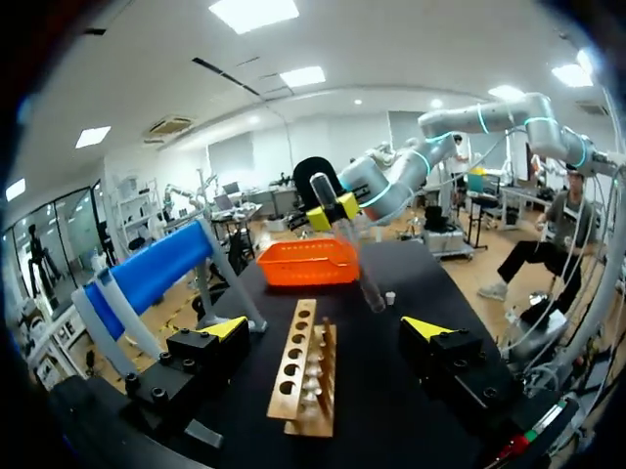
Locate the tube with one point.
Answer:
(348,245)

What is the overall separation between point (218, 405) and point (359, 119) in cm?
558.3

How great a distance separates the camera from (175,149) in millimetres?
4205

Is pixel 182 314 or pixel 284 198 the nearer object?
pixel 182 314

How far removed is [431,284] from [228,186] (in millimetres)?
6066

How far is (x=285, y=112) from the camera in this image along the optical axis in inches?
154.42

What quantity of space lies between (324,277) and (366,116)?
5225 millimetres

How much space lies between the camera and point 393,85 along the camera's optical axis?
9.191ft

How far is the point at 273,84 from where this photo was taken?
250.2cm

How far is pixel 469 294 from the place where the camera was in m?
1.451

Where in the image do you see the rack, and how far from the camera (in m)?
(302, 367), 0.243 m

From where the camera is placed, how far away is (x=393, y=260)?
0.675m

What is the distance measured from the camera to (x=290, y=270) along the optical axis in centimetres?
57.8

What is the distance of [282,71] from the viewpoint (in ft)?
6.975

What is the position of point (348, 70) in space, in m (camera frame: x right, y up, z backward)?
(0.386, 2.638, -2.309)

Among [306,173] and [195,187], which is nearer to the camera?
[306,173]

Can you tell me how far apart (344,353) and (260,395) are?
0.572ft

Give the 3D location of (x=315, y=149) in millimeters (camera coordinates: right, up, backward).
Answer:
(-198, 2437, -4953)

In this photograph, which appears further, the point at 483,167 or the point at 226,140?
the point at 226,140
